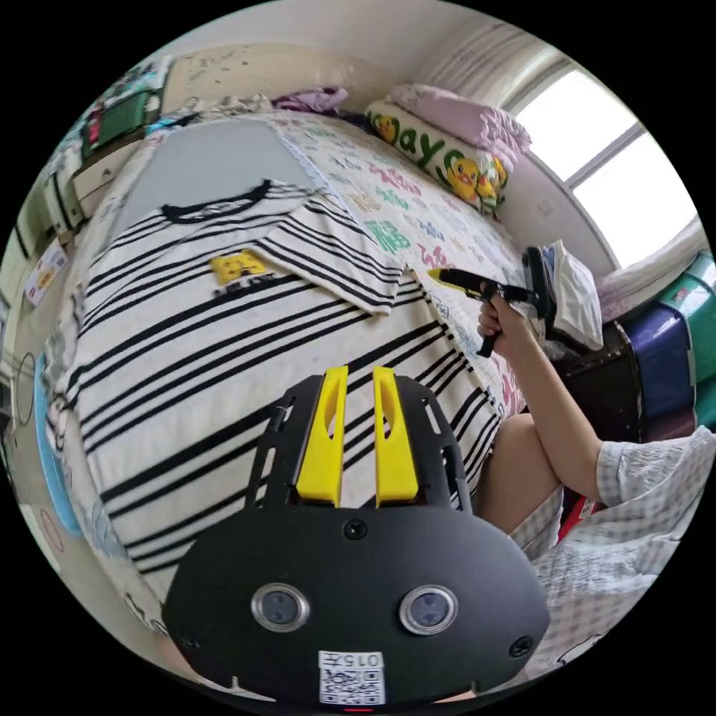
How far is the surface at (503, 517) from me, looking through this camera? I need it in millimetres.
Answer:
267mm
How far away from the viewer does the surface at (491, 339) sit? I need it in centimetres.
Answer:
30.4cm
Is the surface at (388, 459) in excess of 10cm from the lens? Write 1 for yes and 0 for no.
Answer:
0
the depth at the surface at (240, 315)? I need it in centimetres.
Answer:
22.4cm
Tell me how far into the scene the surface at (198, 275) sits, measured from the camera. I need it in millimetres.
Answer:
216mm
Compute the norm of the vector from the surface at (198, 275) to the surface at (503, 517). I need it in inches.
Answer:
24.7in
